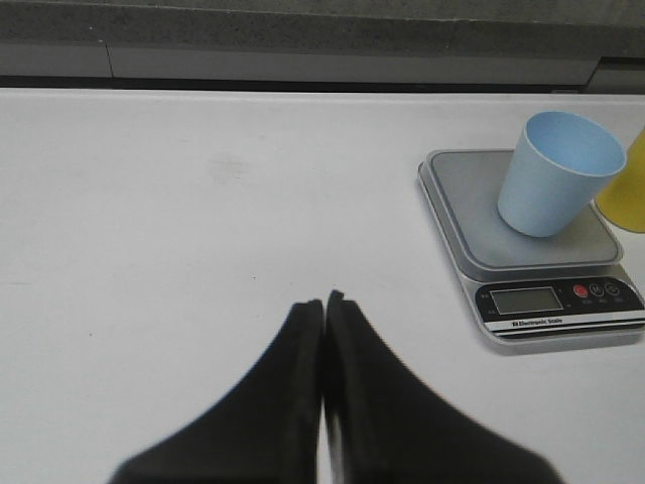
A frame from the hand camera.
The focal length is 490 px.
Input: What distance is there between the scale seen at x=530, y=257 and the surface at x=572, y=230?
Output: 0.058 metres.
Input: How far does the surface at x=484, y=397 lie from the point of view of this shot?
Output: 0.355 metres.
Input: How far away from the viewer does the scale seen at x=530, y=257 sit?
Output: 0.402 metres.
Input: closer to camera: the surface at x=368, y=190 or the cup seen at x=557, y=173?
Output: The cup seen at x=557, y=173.
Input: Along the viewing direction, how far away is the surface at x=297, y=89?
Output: 0.597 metres.
